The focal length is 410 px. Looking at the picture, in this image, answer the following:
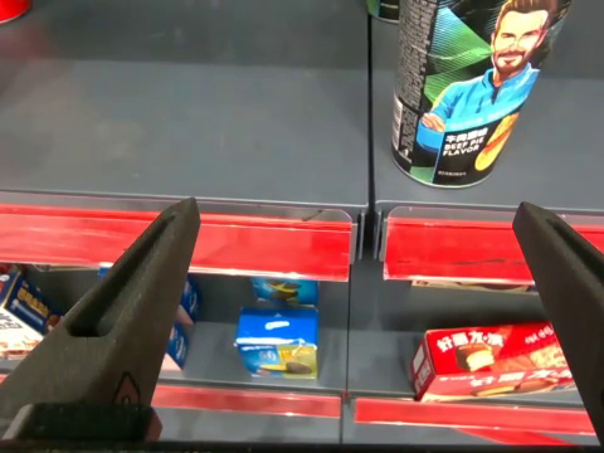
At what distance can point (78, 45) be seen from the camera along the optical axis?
356mm

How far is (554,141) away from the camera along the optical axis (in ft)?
0.839

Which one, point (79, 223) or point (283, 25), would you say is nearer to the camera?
point (79, 223)

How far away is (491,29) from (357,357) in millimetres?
483

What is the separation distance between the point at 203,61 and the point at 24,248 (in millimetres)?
185

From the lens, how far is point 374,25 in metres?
0.349

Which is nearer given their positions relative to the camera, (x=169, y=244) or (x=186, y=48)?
(x=169, y=244)

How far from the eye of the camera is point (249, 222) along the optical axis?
0.246 m

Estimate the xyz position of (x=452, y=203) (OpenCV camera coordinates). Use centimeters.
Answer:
(8.7, -1.3, 23.3)

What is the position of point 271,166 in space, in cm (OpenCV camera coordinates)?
(-1.9, -3.8, 26.0)

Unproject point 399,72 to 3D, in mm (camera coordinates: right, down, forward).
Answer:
(50, -80, 209)

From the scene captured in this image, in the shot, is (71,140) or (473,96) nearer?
(473,96)

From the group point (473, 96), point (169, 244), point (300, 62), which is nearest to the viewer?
point (169, 244)

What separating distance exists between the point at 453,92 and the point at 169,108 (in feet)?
0.657

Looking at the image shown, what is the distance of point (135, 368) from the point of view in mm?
84

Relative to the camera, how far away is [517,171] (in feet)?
0.799

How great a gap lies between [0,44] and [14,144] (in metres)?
0.138

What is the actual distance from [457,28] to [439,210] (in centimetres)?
9.8

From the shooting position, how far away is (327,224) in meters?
0.240

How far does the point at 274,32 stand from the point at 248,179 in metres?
0.166

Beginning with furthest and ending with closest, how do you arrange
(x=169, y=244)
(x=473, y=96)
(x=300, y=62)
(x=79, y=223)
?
(x=300, y=62)
(x=79, y=223)
(x=473, y=96)
(x=169, y=244)

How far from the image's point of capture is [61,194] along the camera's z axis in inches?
10.16

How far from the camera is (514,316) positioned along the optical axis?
0.580 meters
